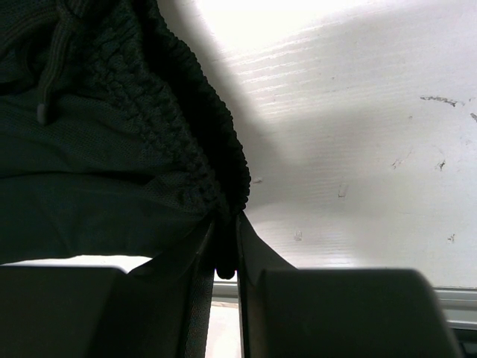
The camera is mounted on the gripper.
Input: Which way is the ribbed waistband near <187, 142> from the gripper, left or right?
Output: left
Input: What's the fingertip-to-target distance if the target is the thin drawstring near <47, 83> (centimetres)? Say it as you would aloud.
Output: twelve centimetres
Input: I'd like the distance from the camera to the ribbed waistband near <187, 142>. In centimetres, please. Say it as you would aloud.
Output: fifteen centimetres
